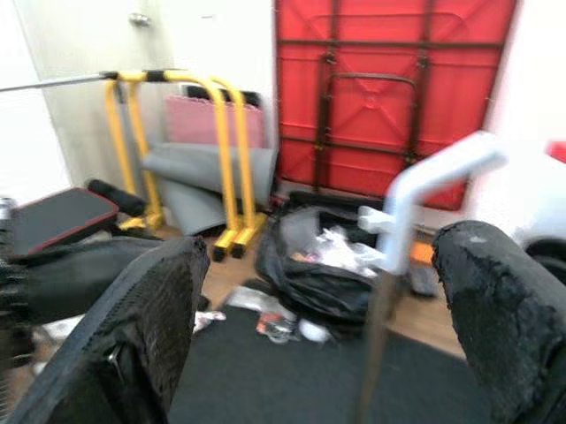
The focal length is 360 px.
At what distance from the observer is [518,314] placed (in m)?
0.067

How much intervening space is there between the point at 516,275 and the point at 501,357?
0.017m

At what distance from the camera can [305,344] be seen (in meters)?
1.136

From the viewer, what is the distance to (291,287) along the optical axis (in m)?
1.114

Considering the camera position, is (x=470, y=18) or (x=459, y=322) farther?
(x=470, y=18)

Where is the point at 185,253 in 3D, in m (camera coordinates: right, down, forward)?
(-0.024, 0.011, 0.087)

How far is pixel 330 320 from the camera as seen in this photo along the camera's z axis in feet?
3.654

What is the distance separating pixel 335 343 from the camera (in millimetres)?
1135

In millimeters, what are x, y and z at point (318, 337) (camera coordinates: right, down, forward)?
(114, 413, 1133)

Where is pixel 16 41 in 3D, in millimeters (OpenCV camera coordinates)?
(-868, -542, 1172)

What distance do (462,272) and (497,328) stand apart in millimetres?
14

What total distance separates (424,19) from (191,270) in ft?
4.511

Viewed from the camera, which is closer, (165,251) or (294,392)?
(165,251)

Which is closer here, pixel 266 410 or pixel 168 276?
pixel 168 276

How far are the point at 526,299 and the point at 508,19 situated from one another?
1.363 meters

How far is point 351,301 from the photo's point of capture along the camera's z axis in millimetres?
1091

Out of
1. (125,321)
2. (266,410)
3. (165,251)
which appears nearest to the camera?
(125,321)

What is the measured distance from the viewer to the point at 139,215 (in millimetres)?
1029

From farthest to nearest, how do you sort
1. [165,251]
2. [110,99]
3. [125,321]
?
[110,99], [165,251], [125,321]

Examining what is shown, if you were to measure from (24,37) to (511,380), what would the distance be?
155.7 cm

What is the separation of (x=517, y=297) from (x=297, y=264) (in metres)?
1.087

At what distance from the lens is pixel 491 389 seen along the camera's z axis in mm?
73

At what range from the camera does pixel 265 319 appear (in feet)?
3.972
